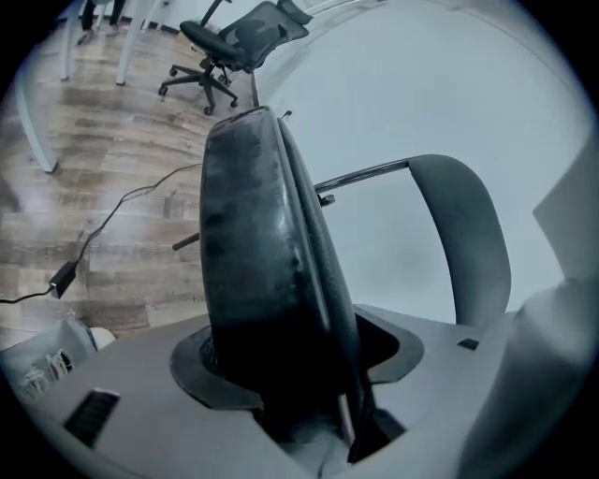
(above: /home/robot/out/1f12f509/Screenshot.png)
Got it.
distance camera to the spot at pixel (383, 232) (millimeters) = 476
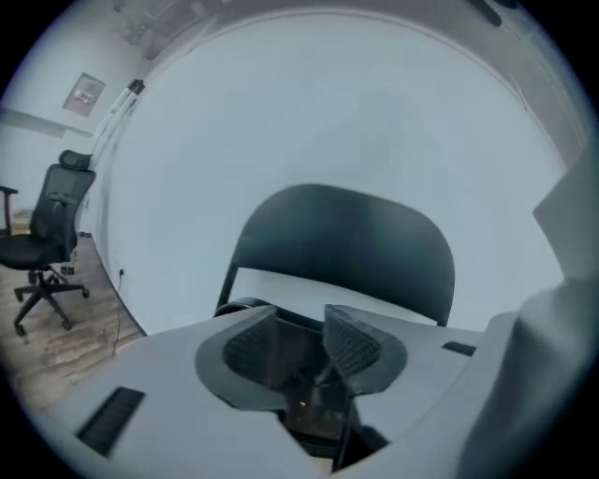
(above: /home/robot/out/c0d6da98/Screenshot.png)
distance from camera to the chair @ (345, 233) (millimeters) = 191
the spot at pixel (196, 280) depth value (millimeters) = 360
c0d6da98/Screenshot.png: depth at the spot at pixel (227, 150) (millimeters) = 321
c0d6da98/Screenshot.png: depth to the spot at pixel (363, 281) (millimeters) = 203
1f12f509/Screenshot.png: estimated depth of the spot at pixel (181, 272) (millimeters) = 438
